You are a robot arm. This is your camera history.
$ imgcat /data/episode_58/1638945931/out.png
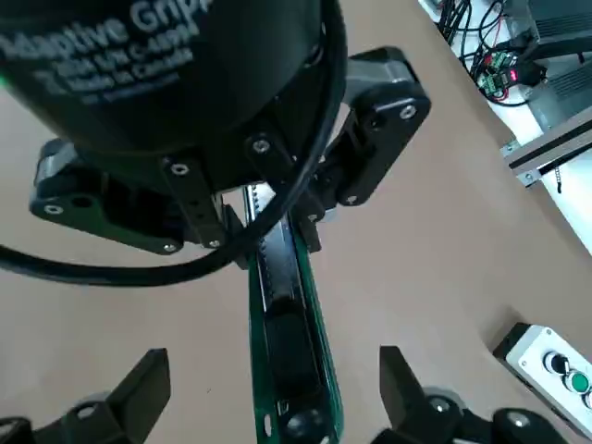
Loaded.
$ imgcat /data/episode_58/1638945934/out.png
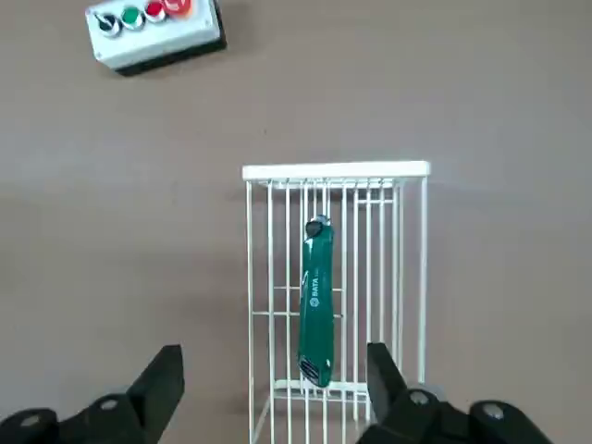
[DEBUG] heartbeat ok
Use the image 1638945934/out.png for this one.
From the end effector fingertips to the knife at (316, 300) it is 202 millimetres.
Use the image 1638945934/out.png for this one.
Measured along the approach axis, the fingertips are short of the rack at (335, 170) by 190 millimetres.
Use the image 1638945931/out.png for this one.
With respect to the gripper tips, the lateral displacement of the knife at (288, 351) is 5 millimetres to the right.
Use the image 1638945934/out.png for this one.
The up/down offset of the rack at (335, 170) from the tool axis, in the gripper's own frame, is 83 millimetres up.
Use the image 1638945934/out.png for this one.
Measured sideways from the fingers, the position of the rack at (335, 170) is 43 millimetres to the right.
